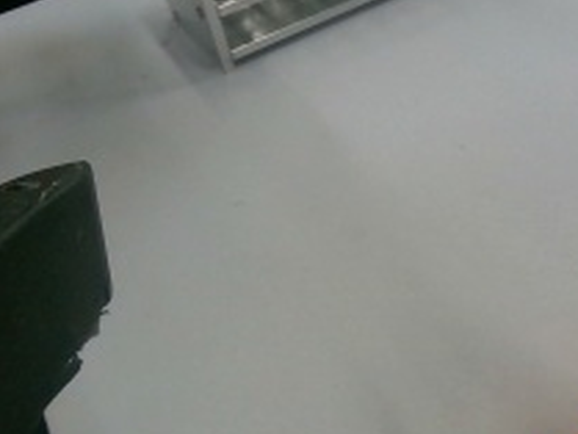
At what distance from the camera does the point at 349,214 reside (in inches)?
10.76

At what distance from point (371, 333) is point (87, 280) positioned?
158mm

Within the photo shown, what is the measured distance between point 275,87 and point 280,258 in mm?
133

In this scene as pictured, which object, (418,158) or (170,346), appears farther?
(418,158)

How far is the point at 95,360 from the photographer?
0.817 ft

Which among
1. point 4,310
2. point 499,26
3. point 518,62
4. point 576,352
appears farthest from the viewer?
point 499,26

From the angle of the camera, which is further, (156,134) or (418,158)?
(156,134)

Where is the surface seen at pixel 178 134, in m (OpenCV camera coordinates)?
(-0.061, -0.047, 0.345)

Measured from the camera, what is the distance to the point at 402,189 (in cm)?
27.7

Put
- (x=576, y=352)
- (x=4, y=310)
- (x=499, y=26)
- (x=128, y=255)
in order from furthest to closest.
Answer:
(x=499, y=26), (x=128, y=255), (x=576, y=352), (x=4, y=310)

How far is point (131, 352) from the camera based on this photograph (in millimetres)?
248

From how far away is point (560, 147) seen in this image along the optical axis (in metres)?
0.273

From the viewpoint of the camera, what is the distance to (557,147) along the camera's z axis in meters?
0.274

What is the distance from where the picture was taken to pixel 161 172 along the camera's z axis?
12.74 inches

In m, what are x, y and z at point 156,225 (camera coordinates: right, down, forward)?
(-0.062, 0.004, 0.297)

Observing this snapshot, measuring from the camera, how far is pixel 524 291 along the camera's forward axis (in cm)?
22.5

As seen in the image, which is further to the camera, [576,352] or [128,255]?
[128,255]

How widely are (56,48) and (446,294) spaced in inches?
13.80

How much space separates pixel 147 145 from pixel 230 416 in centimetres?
17.6

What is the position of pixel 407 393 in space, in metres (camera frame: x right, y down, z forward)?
(0.042, 0.061, 0.209)

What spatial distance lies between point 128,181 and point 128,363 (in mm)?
112

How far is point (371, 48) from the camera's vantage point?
36.5 cm

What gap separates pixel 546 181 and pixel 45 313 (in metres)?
0.236
